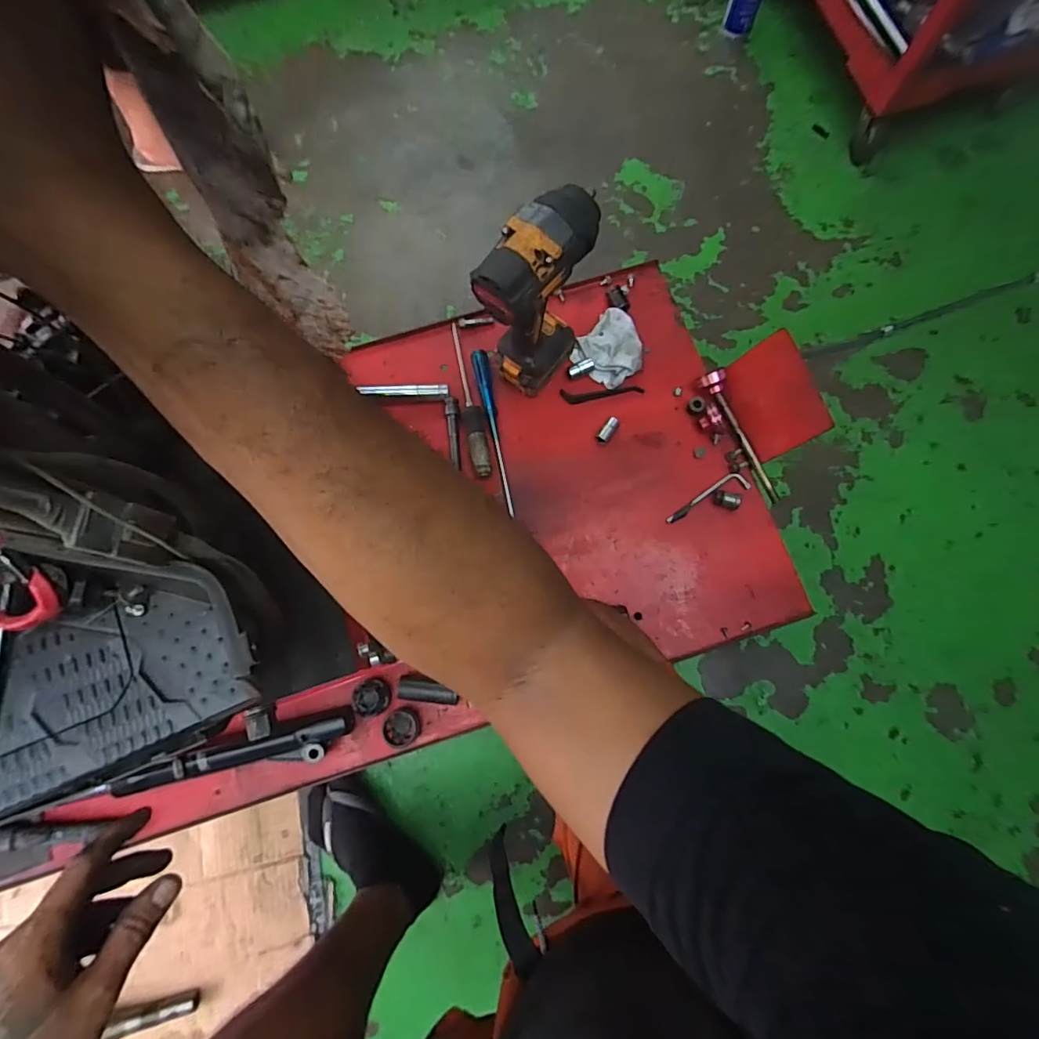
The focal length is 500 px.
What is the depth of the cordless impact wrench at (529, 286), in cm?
62.9
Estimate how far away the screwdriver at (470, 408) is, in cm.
73.8
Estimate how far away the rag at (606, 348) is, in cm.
75.7
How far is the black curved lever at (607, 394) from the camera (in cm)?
75.2
